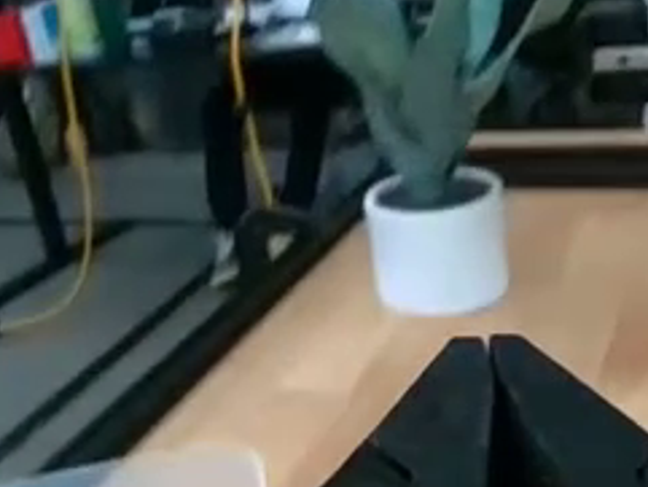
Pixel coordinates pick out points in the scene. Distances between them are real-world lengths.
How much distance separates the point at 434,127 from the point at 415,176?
0.041 metres

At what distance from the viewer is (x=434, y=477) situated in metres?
0.068

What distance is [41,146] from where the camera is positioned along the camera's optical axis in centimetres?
325.6

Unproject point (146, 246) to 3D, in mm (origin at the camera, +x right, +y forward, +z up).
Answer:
(-604, 3092, -8)

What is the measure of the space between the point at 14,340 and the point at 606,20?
238.0cm

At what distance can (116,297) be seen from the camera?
2727mm

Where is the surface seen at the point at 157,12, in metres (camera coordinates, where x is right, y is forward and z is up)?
(-0.445, 2.402, 0.627)

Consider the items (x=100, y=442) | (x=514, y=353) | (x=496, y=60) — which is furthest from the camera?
(x=496, y=60)

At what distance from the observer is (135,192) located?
3629mm

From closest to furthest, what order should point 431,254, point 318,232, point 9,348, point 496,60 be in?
1. point 496,60
2. point 431,254
3. point 318,232
4. point 9,348

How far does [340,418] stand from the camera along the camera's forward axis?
1.598 ft

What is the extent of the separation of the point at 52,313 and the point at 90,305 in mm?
108

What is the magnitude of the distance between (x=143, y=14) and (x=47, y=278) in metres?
1.008

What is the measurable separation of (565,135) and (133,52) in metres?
1.683

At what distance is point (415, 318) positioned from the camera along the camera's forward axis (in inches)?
22.86

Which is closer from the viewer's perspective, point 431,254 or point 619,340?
point 619,340

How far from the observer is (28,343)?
2.521 meters

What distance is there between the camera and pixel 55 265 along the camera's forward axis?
119.73 inches

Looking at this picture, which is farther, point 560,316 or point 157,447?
point 560,316

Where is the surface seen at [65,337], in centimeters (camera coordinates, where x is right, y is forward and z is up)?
(-71.3, 251.9, -26.2)

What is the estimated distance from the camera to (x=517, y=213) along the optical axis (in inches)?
28.46

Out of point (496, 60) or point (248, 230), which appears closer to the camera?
point (496, 60)

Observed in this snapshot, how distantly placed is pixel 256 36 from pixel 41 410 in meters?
1.041
